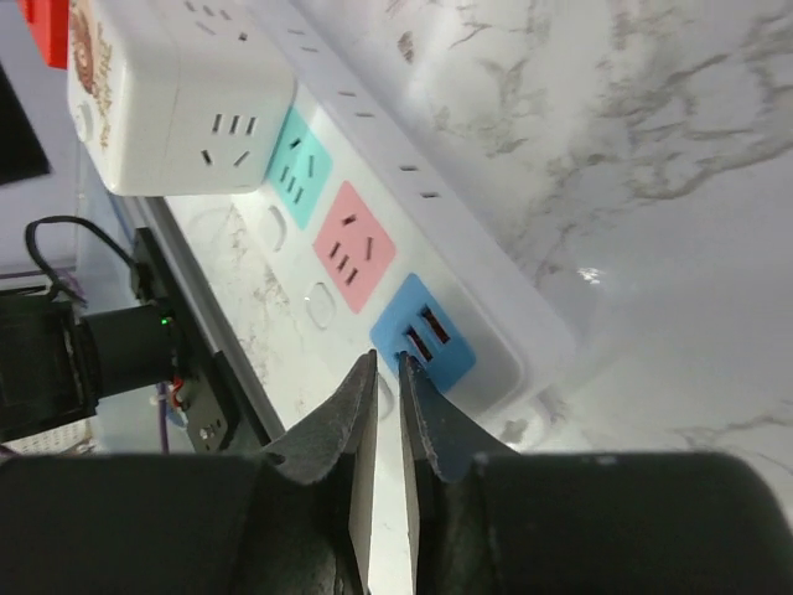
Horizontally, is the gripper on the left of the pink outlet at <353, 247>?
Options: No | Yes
No
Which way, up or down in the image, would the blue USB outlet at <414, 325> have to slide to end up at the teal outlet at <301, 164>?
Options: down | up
up
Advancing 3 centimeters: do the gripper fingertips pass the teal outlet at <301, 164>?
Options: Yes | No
No
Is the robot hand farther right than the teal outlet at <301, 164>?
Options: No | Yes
Yes
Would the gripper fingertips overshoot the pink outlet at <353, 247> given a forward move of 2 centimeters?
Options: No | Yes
No
